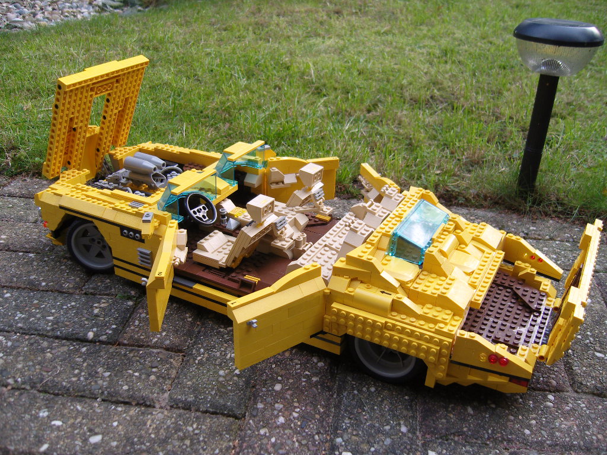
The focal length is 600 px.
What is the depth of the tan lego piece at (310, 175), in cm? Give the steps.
Edges: (310, 162), (310, 188)
Real size ≈ 2.9 cm
Size in pixels = 188 − 162 = 26 px
Depth = focal length × real size ÷ size in pixels = 600 × 2.9 ÷ 26 = 66.9 cm
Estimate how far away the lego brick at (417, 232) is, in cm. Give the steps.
Edges: (433, 204), (400, 258)
Real size ≈ 6.0 cm
Size in pixels = √((433 − 400)² + (258 − 204)²) = 63 px
Depth = focal length × real size ÷ size in pixels = 600 × 6.0 ÷ 63 = 57.1 cm
